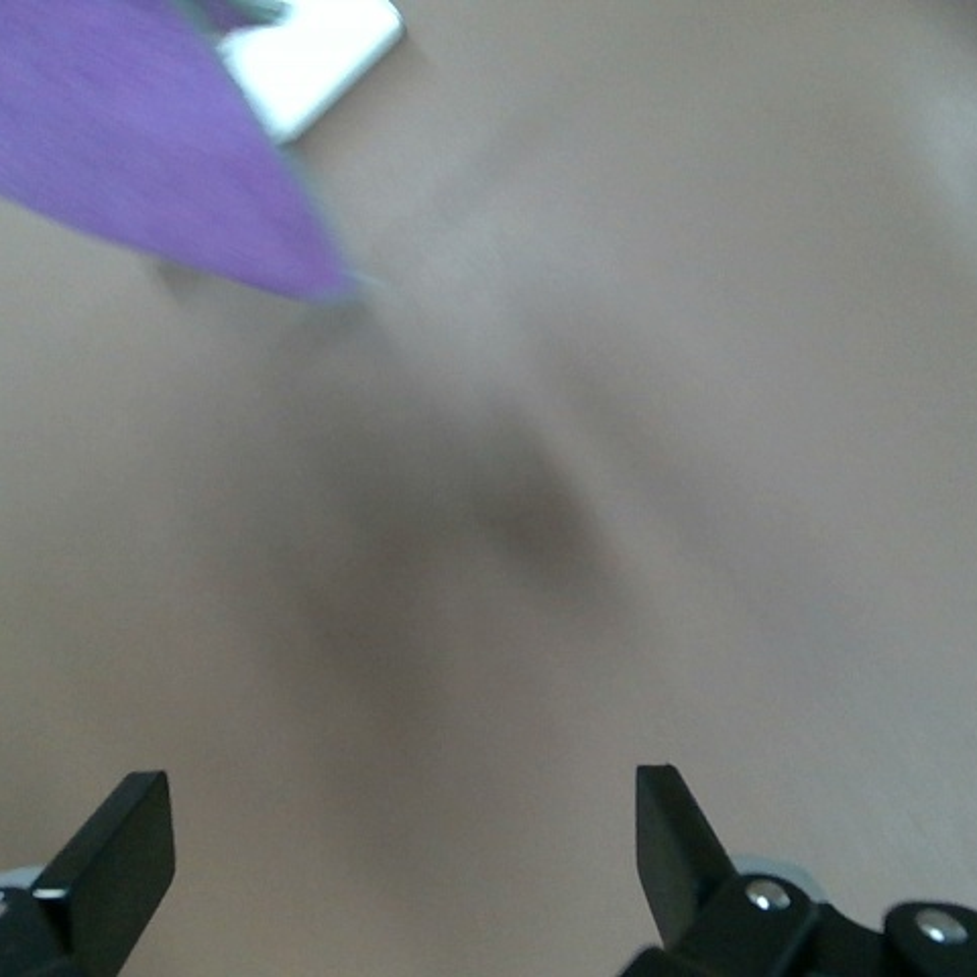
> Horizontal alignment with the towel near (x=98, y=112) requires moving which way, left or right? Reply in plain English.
The towel near (x=98, y=112) lies to the gripper's left.
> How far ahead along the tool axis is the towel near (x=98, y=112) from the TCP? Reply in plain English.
The approach depth from the fingertips to the towel near (x=98, y=112) is about 8.0 cm.
